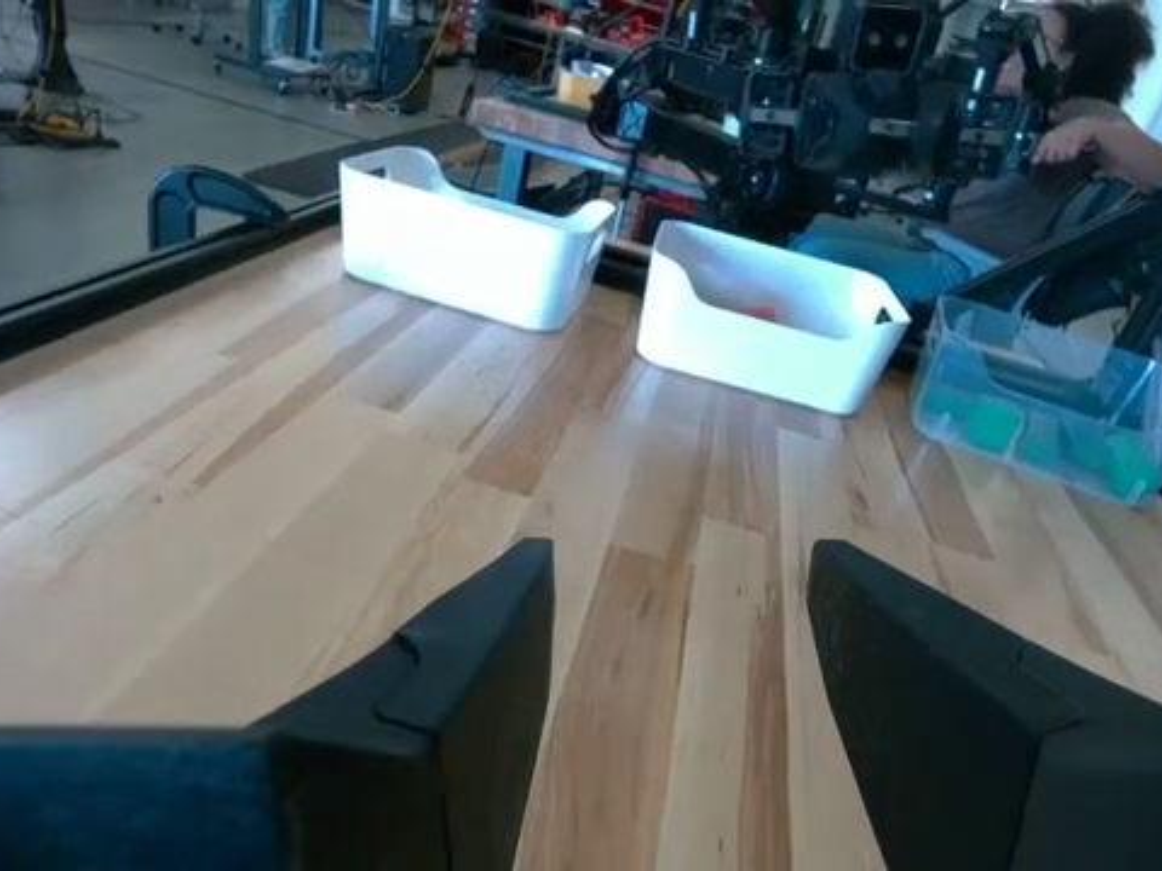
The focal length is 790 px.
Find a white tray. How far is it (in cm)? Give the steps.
Pixel: (461, 250)
Edges: (343, 201), (591, 273)
Size in the image = sqrt((591 - 343)**2 + (273 - 201)**2) = 258 px
Real size ~ 19.0 cm
Distance from the camera = focal length * real size / size in the image = 790 * 19.0 / 258 = 58.2 cm
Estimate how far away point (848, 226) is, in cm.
69.0
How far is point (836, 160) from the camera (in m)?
0.57
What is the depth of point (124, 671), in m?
0.26
